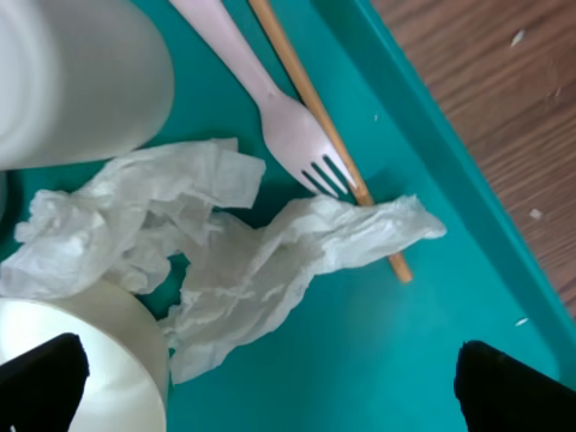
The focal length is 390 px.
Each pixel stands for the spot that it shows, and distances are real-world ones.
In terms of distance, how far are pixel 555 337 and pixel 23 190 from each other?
293mm

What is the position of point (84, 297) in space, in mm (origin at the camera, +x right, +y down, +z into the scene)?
(-90, 36, 168)

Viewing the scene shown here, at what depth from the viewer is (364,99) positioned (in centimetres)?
18.1

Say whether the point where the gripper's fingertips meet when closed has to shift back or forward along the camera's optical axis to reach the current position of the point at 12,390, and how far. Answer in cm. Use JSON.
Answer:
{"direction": "back", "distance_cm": 2.8}

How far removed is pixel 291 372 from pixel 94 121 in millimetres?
173

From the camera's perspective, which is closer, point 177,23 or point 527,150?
point 177,23

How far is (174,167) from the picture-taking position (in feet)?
0.568

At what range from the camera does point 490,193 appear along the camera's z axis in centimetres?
18.3

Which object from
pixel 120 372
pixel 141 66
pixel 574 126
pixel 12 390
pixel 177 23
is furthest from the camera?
pixel 120 372

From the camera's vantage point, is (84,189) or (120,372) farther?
(120,372)

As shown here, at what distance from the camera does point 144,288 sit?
0.192 meters

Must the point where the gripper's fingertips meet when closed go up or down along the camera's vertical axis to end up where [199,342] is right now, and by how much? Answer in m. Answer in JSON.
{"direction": "down", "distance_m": 0.028}

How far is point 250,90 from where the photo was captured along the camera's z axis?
0.173 meters

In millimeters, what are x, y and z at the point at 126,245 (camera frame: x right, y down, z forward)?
(-71, 13, 168)

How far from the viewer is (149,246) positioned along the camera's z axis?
176 mm

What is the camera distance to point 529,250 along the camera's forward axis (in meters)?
0.211

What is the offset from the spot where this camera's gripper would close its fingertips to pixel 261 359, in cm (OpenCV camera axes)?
(-1.1, 4.9, 13.0)

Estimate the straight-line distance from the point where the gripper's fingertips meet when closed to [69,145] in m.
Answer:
0.088

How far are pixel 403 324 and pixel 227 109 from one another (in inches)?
5.85

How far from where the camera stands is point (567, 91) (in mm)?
186

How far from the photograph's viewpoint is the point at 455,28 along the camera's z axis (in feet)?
0.578

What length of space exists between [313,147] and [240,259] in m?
0.061

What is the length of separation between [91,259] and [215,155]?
0.228 feet

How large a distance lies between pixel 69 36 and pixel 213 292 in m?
0.118

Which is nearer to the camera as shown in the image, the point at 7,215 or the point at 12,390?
the point at 12,390

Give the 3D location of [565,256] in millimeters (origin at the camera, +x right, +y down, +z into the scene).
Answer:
(148, 22, 212)

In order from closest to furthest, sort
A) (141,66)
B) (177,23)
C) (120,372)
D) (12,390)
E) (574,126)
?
(12,390), (141,66), (177,23), (574,126), (120,372)
